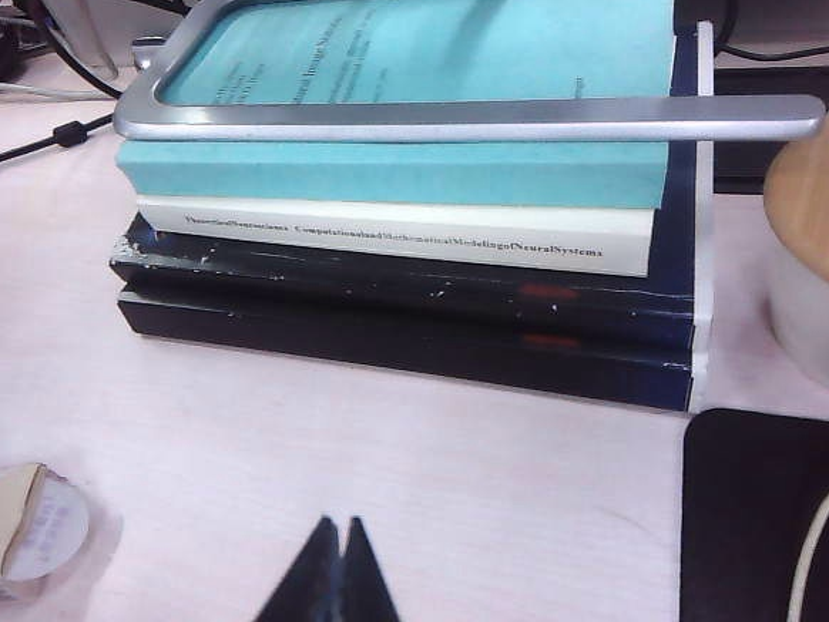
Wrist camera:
Looking down the gripper's axis, how far ahead of the tips is the packet at (7,528)?
=> The packet at (7,528) is 113 mm ahead.
quick check: the packet at (7,528) left or right of the tool tip
=> The packet at (7,528)? left.
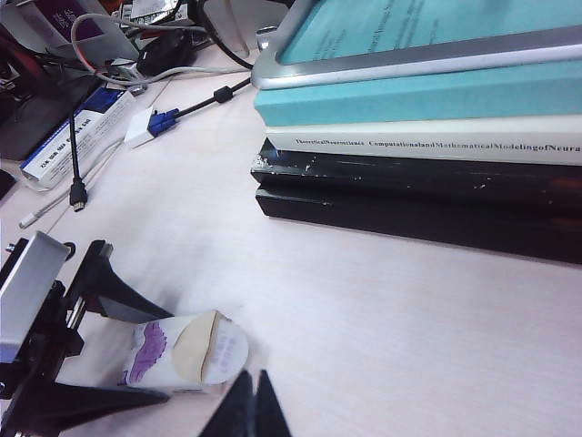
Looking down the gripper's axis, how far ahead of the tips is the packet?
=> The packet is 133 mm ahead.
quick check: the packet left or right of the tool tip
=> The packet? left.
